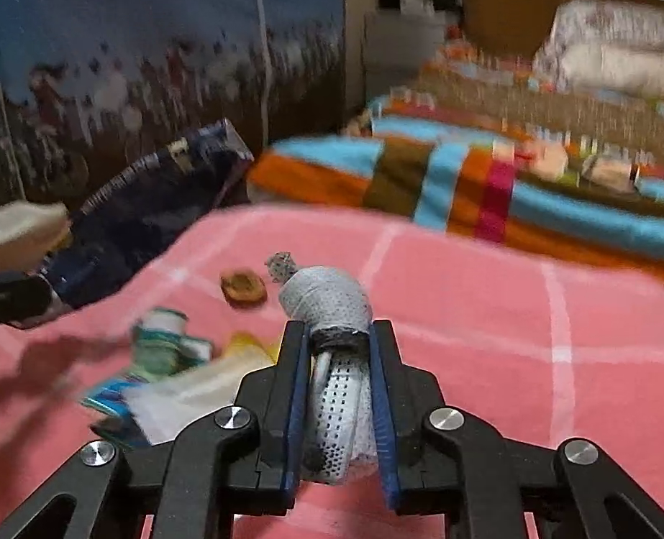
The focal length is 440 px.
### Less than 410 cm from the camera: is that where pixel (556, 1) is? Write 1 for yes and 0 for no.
1

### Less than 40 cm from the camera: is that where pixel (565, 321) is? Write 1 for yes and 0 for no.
1

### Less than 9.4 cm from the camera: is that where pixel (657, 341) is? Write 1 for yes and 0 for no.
0

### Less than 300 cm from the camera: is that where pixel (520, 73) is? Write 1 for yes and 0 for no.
1

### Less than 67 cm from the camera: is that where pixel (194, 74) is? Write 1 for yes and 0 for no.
0

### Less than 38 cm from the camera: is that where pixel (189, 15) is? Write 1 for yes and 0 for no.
0

